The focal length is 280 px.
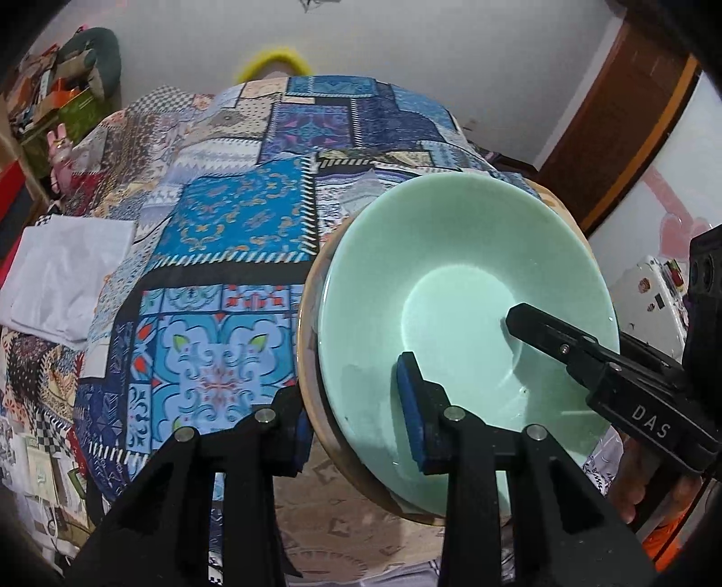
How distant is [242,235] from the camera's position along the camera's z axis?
0.279 meters

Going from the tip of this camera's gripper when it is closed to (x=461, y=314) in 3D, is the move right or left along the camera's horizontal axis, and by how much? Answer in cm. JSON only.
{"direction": "right", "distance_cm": 5.2}

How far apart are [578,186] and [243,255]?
2.264 meters

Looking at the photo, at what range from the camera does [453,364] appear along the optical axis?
130mm

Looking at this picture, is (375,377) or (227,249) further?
(227,249)

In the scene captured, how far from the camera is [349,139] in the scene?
56.1 centimetres

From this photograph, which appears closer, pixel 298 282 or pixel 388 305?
pixel 388 305

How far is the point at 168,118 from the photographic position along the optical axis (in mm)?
553

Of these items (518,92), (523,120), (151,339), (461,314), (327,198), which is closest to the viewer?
(461,314)

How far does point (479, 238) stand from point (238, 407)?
0.686ft

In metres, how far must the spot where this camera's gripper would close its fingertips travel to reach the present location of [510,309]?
0.085

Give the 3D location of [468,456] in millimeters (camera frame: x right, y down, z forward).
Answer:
(27, 41, 57)

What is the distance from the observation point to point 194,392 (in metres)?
0.187

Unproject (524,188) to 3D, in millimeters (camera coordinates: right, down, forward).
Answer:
(313, -200, 442)

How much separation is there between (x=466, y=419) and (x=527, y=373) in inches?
3.42

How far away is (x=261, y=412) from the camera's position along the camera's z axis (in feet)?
0.249

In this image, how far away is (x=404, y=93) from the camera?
0.666 metres

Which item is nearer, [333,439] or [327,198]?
[333,439]

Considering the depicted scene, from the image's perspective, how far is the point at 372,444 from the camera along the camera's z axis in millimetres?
85

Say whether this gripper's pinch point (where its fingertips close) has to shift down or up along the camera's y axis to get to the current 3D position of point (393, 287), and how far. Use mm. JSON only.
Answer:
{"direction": "up", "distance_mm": 37}

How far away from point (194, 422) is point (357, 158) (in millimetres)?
389

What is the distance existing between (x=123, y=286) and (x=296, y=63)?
1.378 m

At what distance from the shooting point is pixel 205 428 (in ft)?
0.573

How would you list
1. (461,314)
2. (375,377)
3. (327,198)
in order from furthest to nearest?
(327,198)
(461,314)
(375,377)

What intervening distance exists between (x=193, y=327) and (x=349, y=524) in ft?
0.689

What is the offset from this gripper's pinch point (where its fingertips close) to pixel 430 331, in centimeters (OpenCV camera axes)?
(3.4, -1.5, 0.3)

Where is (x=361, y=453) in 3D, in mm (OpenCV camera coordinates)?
(0, 51, 78)
